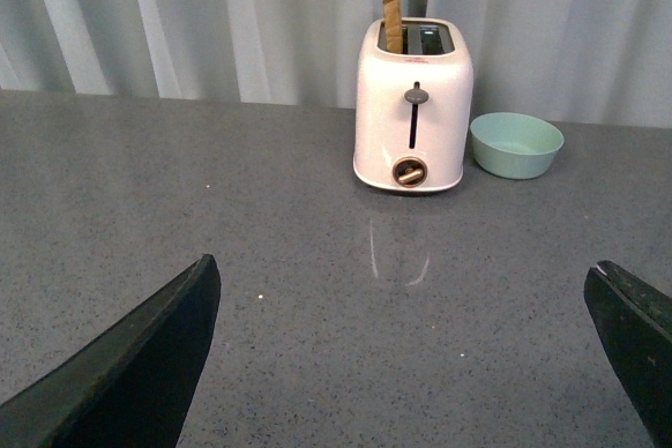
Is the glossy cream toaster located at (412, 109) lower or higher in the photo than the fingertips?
Higher.
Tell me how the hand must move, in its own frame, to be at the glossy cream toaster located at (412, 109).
Right 4.9 cm, down 10.9 cm, forward 37.3 cm.
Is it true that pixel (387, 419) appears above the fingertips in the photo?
No.
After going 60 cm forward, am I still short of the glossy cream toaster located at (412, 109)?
No.
